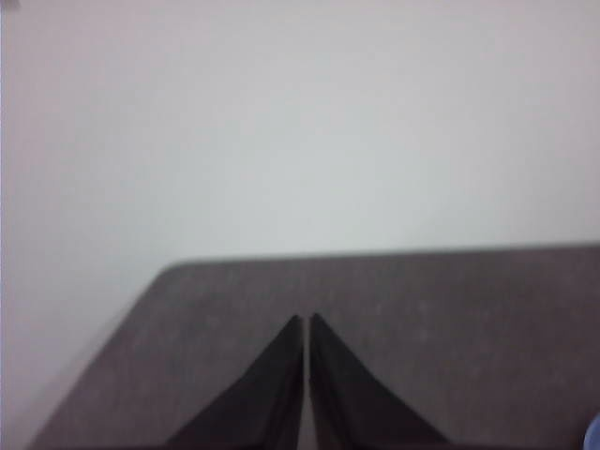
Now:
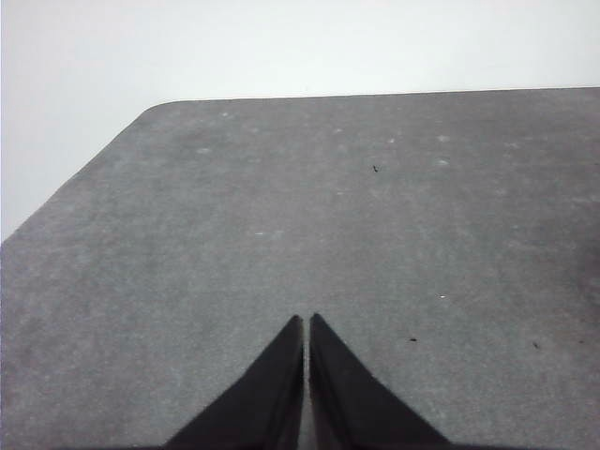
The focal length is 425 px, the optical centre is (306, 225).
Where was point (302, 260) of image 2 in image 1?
out of view
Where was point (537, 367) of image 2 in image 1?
out of view
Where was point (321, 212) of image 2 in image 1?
hidden
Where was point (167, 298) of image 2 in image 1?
out of view
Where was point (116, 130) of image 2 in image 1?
[131, 287]
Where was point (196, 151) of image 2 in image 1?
[206, 323]
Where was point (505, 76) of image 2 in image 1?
[476, 235]
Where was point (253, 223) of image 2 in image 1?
hidden
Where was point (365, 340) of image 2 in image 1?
out of view
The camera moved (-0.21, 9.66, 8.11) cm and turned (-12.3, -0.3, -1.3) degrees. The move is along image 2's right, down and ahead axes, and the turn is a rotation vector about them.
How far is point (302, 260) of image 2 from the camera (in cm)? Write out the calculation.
Match in image 1: out of view, so can't triangulate
Estimated depth ≈ 34.0 cm
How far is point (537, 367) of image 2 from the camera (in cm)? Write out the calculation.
Match in image 1: out of view, so can't triangulate
Estimated depth ≈ 24.6 cm
